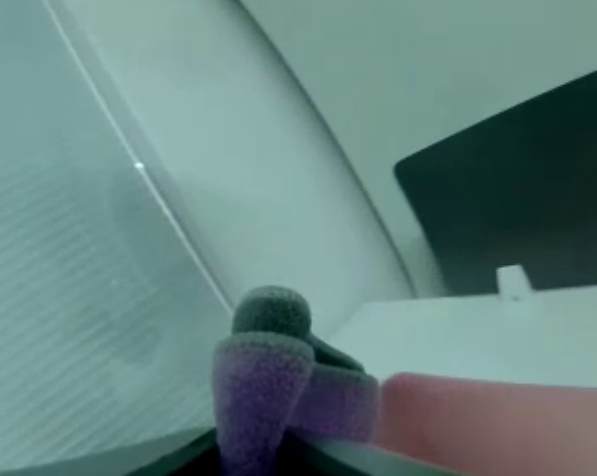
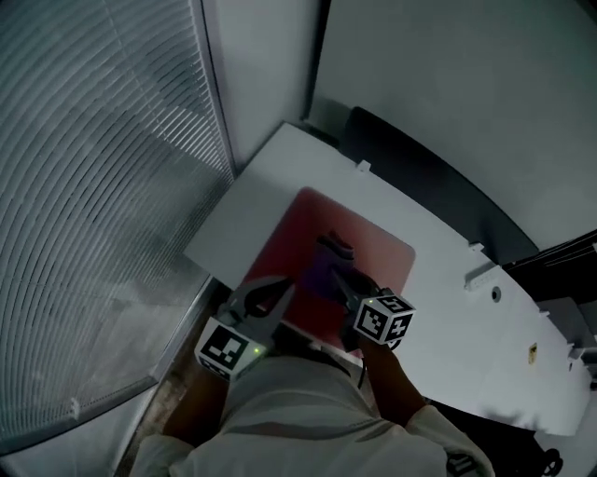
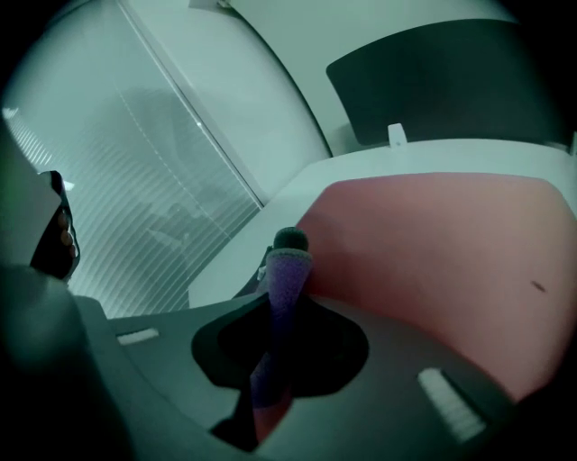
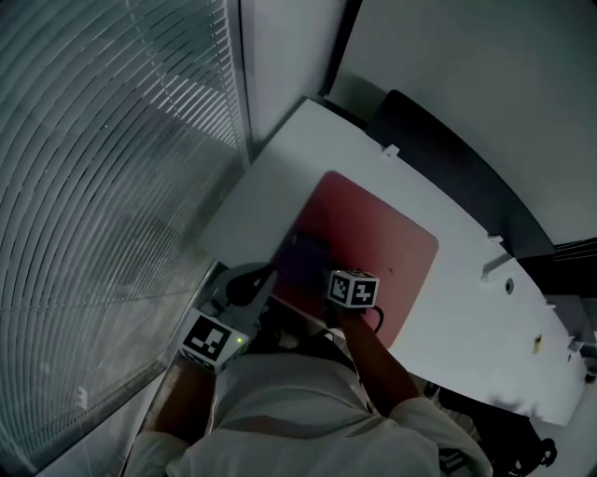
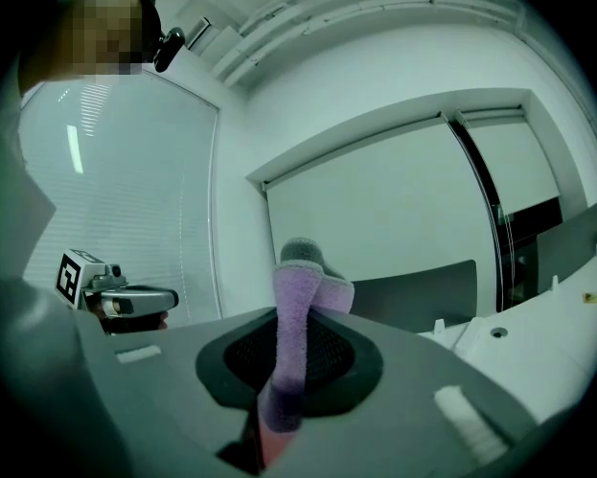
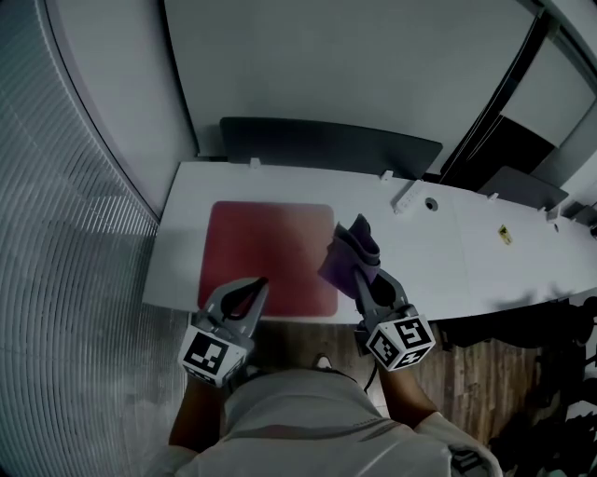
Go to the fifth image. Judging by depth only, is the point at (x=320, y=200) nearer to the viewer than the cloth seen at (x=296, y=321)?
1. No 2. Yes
1

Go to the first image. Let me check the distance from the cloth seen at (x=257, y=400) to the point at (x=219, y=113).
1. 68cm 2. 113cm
1

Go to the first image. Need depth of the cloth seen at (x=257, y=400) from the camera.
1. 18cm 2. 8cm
2

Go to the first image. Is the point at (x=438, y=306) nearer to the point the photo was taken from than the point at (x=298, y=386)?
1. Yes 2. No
2

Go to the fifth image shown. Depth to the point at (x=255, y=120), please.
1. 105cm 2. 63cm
1

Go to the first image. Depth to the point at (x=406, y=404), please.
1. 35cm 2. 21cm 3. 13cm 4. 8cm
1

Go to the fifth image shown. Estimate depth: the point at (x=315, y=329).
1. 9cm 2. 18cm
1

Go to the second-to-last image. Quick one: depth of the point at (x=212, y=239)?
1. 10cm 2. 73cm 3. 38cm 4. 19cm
2

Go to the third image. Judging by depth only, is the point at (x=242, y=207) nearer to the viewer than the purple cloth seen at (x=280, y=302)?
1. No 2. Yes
1

